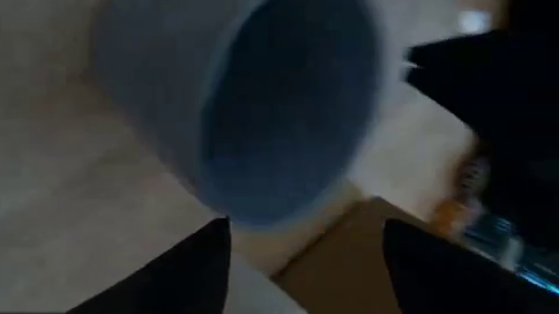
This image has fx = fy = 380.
**Need depth of the spot at (180, 276) from the camera. Give it in centimeters. Roughly is fine.**
It's about 7 centimeters away.

**I need to know which of the spot at (328, 223) and the spot at (164, 192) is farther from the camera.**
My answer is the spot at (328, 223).

**Estimate how far the spot at (164, 192) lies from the spot at (180, 276) in the physical scene. Give it in centimeters. Roughly is fine.**
Approximately 18 centimeters.

**Compute the depth of the spot at (232, 313) in camera coordinates. Give it in centimeters. Roughly is fine.**
It's roughly 23 centimeters from the lens.

**distance the spot at (232, 313) and the spot at (274, 261)
Give it in centimeters. Roughly is fine.**
That's roughly 12 centimeters.

**The spot at (395, 240) or the spot at (274, 261): which one is farther away from the camera?**
The spot at (274, 261) is farther.

**Let me know whether the spot at (95, 210) is farther from the camera than 36 centimeters.**
no

